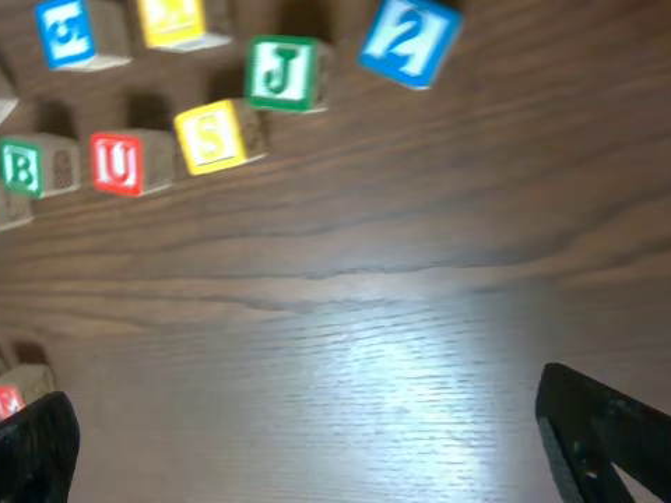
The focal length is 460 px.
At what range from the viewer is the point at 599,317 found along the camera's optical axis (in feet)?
0.748

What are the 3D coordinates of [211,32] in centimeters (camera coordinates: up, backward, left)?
(10.0, -20.1, 5.7)

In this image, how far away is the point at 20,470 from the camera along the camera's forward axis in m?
0.072

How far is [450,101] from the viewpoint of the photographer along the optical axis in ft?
0.695

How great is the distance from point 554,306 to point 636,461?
0.169 meters

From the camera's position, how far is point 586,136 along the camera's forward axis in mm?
205

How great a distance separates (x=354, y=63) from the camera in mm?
215

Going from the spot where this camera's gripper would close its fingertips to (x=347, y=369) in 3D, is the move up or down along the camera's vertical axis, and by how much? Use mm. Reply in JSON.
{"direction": "down", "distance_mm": 34}

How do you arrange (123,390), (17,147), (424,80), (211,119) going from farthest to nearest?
(123,390), (17,147), (211,119), (424,80)

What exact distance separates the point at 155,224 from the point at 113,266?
0.047 m

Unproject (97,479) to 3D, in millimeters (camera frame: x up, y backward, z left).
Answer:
(-187, -351, 195)

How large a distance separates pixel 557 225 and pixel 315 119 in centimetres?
12.5

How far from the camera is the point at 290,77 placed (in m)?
0.193

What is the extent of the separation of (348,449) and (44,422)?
0.762 ft

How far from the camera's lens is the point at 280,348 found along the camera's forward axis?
10.74 inches

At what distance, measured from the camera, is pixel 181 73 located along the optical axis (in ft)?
0.767

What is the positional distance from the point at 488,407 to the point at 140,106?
254 millimetres

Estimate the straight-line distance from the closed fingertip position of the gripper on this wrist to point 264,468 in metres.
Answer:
0.242

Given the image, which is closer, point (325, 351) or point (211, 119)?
point (211, 119)

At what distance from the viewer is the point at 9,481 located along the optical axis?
0.070m

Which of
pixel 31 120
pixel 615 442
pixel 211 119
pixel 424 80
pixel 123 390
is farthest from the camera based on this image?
pixel 123 390

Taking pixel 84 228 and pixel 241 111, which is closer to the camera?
pixel 241 111

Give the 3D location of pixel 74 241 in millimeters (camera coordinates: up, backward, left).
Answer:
(7, -283, 172)

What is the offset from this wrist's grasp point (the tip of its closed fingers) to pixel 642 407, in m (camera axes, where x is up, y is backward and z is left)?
(0.010, 0.018, -0.058)

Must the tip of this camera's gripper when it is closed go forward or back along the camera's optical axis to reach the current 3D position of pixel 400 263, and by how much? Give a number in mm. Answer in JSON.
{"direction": "forward", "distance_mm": 146}

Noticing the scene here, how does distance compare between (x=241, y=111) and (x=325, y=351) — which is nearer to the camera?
(x=241, y=111)

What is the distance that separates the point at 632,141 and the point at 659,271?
0.060m
